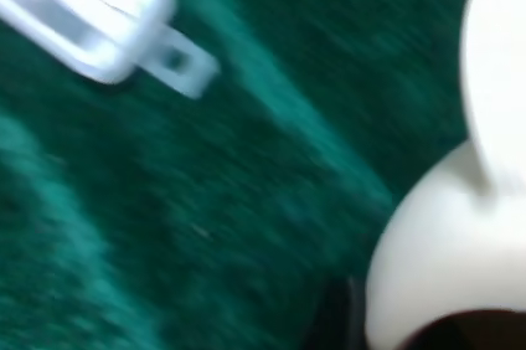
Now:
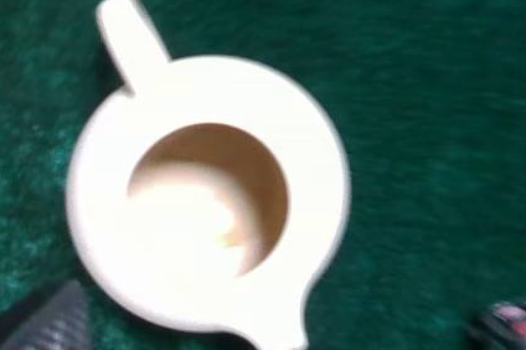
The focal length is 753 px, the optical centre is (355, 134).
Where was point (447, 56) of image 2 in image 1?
out of view
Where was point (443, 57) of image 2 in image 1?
out of view
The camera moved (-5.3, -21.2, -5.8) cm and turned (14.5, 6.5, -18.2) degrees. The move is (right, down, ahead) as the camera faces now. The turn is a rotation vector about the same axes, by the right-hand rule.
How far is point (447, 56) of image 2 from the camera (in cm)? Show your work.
In image 1: out of view, so can't triangulate
Depth ≈ 30.6 cm
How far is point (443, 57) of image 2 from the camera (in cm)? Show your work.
In image 1: out of view, so can't triangulate
Depth ≈ 30.5 cm
